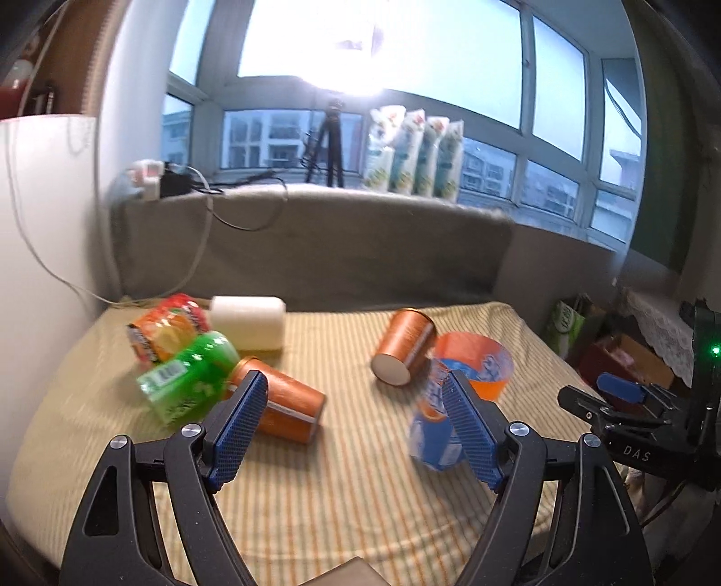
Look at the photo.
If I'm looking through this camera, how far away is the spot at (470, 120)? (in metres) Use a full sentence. The camera is separated from the spot at (470, 120) by 1.087 m.
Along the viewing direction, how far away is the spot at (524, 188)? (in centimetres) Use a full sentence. Along the camera's viewing axis, the spot at (524, 188) is 129.0 cm out.
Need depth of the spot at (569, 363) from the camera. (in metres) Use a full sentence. The camera sees the spot at (569, 363) at a depth of 0.639 m.
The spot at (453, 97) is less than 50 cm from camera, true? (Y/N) N
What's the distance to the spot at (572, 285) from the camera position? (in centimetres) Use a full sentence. In camera coordinates, the spot at (572, 285) has a depth of 65.4 cm.
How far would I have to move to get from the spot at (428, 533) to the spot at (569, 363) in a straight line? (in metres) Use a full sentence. Going straight from the spot at (428, 533) to the spot at (569, 363) covers 0.757 m.
